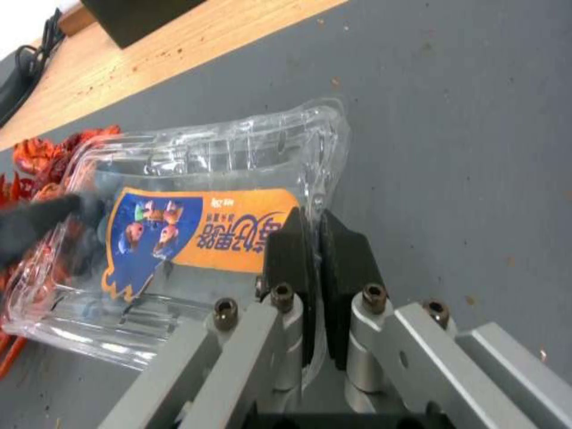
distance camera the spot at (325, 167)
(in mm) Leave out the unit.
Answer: 158
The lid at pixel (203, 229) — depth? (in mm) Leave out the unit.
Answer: 171
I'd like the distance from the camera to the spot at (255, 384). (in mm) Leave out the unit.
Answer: 68
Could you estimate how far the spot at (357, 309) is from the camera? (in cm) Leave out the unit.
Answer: 9.0
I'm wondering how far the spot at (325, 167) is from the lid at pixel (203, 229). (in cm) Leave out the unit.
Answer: 7.6
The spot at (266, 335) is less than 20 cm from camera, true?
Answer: Yes
